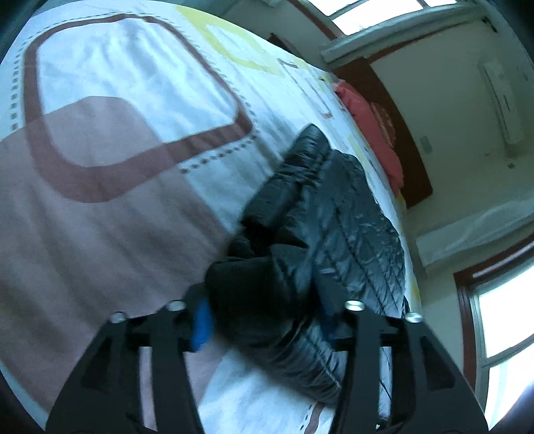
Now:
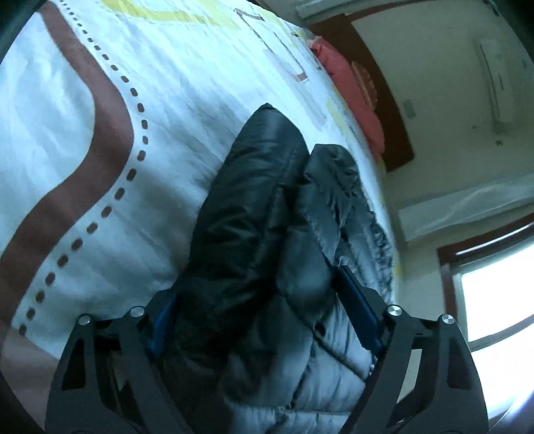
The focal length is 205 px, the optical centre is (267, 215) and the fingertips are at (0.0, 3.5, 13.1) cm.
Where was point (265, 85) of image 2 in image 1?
[303, 118]
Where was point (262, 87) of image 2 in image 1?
[304, 119]
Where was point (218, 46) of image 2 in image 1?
[276, 89]
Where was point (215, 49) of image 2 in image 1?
[274, 91]
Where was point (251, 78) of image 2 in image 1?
[297, 112]
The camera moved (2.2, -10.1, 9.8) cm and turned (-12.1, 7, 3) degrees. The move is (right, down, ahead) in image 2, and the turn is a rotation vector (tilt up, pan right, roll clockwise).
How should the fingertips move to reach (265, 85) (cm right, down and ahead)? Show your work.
Same point in image 1: (303, 118)
Lens distortion: too large to triangulate
Estimated depth ≈ 22.0 cm
Right of the camera ≈ -0.2 cm
Down from the camera ≈ -16.4 cm
Offset = (right, down, depth) - fingertips = (-0.2, -16.4, 22.0) - (0.0, 3.5, 13.1) = (-0.2, -19.9, 8.9) cm
Is that point where the fingertips would close? no
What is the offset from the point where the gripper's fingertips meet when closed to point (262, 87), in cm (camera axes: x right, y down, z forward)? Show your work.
Same point in image 1: (304, 119)
Lens distortion: too large to triangulate
Estimated depth ≈ 21.0 cm
Right of the camera ≈ -0.5 cm
Down from the camera ≈ -15.2 cm
Offset = (right, down, depth) - fingertips = (-0.5, -15.2, 21.0) - (0.0, 3.5, 13.1) = (-0.5, -18.7, 7.9) cm
Is that point where the fingertips would close? no
